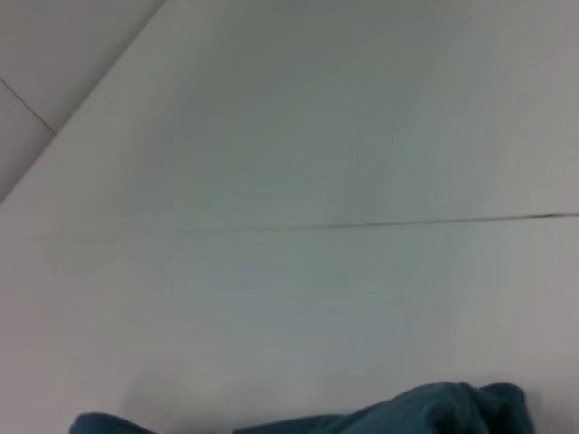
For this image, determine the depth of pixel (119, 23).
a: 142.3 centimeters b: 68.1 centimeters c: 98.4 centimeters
c

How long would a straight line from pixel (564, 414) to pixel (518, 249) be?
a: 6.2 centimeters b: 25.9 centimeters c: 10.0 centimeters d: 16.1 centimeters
c

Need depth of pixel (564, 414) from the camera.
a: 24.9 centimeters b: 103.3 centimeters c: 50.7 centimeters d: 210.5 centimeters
a

